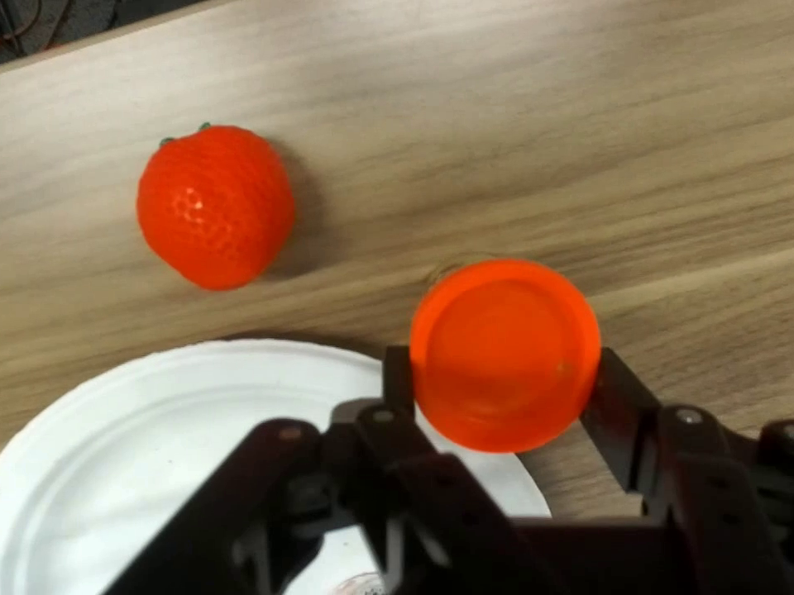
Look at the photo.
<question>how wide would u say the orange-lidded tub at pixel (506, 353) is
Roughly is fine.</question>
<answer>Just about 2 inches.</answer>
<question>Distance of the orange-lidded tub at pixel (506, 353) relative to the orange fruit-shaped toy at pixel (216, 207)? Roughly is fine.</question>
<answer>That's roughly 3 inches.</answer>
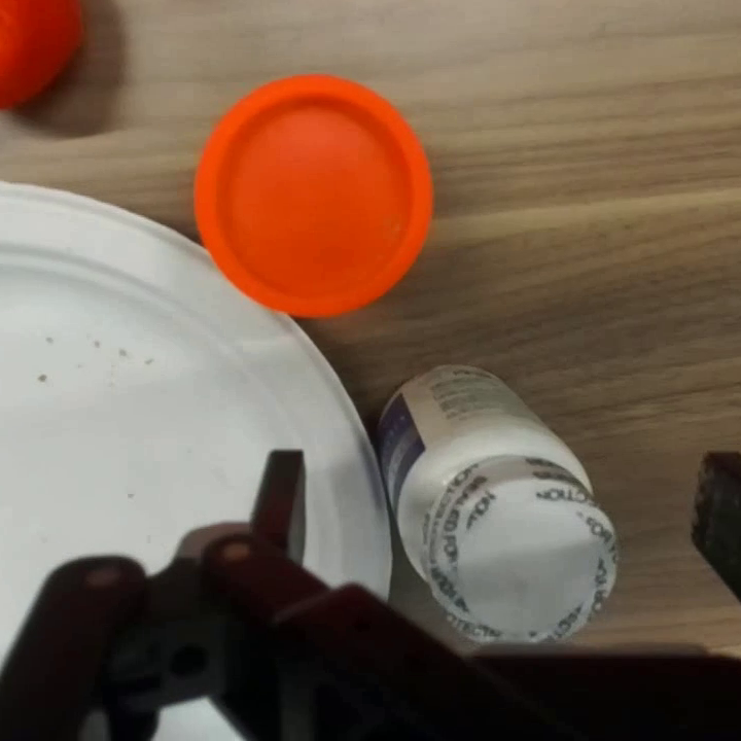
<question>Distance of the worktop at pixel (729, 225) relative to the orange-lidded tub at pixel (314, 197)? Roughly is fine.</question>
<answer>That's roughly 5 inches.</answer>
